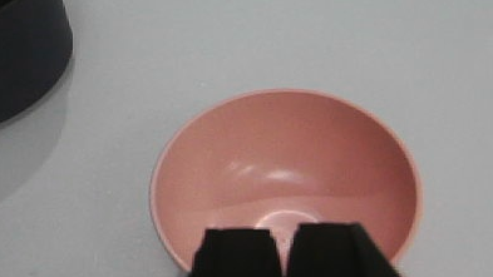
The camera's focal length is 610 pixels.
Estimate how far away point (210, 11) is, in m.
0.519
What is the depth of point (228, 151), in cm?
38.6
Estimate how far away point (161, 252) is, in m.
0.361
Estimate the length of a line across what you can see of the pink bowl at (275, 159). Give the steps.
Actual size ≈ 14.9 cm
Edge pixels: (151, 183), (415, 172)
Size in the image = √((415 - 151)² + (183 - 172)²) = 264 px
